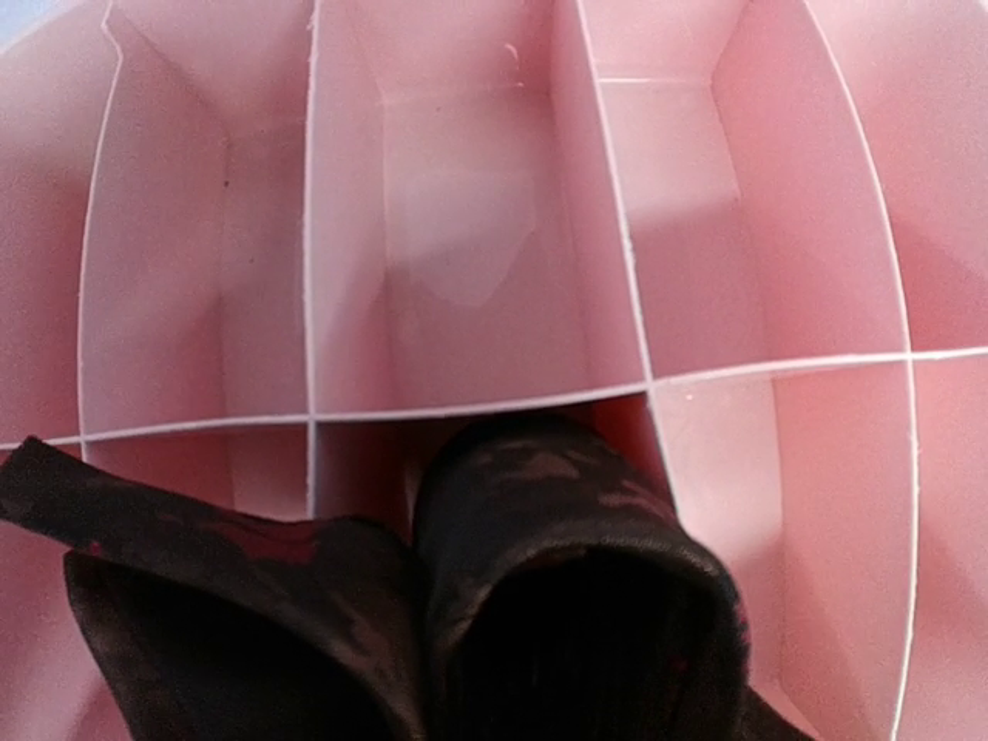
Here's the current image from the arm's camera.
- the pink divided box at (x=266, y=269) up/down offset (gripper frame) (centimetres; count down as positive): -5.6
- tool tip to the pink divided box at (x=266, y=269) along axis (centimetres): 9.3
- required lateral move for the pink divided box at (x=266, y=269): left
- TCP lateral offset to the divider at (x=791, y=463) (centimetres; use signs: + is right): 8.9
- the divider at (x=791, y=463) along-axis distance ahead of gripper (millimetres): 63
